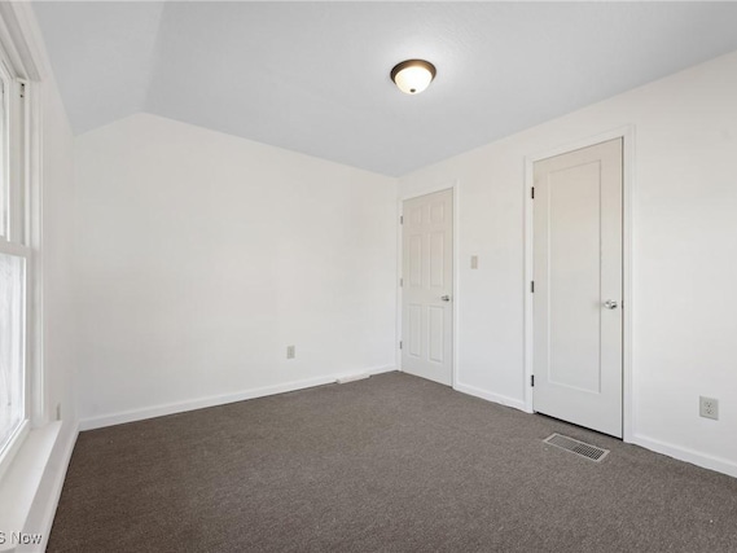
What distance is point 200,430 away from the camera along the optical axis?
267 centimetres

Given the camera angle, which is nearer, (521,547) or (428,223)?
(521,547)

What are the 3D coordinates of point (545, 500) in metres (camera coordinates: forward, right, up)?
(1.78, 0.88, -1.11)

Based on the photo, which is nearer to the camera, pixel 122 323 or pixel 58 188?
pixel 58 188

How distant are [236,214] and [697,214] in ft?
11.0

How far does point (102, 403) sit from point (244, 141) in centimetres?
236

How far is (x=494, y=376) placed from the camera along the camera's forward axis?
325 cm

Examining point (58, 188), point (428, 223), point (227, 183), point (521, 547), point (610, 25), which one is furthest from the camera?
point (428, 223)

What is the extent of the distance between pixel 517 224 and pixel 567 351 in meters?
1.10

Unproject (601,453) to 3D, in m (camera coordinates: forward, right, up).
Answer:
(2.24, 1.47, -1.12)

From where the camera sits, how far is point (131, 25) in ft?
5.83

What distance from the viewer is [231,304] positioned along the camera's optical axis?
3.26 meters

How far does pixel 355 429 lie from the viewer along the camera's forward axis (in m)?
2.66

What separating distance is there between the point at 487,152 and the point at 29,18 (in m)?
3.03

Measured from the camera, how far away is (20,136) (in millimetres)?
1647

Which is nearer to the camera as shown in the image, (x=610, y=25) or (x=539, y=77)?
(x=610, y=25)

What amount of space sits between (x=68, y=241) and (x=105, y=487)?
1.51 meters

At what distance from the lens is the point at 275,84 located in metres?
2.44

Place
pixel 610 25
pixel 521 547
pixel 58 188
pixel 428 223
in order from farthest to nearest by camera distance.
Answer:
pixel 428 223 → pixel 58 188 → pixel 610 25 → pixel 521 547

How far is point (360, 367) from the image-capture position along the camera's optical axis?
4085 mm

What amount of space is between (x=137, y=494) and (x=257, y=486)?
1.91 ft

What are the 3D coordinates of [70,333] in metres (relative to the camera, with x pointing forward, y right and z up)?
(2.42, -1.90, -0.37)

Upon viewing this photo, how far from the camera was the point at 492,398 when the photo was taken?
10.6ft
